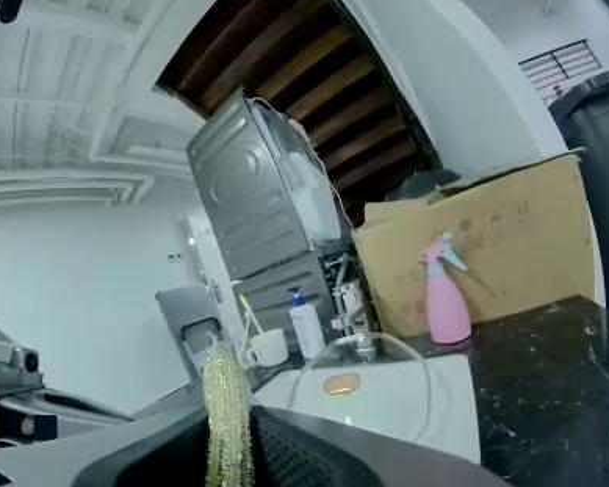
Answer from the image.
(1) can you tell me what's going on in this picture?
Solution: a gripper is holding a glittery yellowish scrubber over a counter with a clear lid, bottles and a cardboard box, with stacked silver machines and wooden stairs behind.
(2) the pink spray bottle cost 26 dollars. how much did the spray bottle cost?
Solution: it cost 26 dollars.
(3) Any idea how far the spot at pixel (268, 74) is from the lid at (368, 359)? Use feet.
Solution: 6.5
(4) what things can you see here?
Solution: pink spray bottle, cardboard box, pump bottle, white mug, clear lid, glittery scrubber, silver machines, stairs
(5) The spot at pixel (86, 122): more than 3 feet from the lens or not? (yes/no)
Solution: Yes.
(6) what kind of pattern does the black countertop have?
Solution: white marble-like veins and specks
